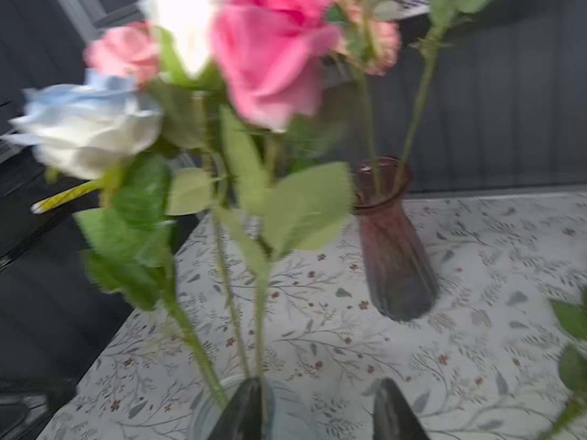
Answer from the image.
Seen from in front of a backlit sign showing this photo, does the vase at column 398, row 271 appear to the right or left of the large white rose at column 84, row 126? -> right
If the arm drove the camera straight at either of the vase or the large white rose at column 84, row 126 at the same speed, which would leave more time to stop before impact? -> the vase
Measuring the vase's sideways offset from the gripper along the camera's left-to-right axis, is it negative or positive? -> positive
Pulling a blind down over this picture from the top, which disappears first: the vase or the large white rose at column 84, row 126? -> the large white rose
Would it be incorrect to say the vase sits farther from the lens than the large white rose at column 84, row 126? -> no
